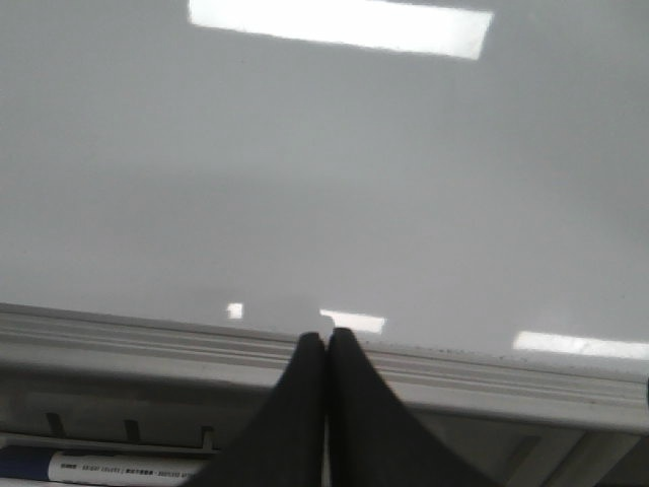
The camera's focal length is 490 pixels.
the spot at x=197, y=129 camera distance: 0.18m
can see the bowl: no
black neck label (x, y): black neck label not found
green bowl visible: no
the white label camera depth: 0.27m
